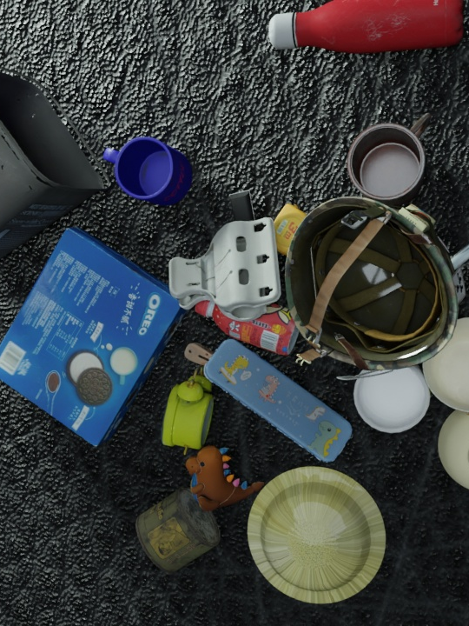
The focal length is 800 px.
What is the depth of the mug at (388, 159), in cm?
97.3
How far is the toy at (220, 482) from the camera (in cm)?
105.7
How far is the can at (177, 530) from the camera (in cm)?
106.2
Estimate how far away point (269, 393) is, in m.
1.006
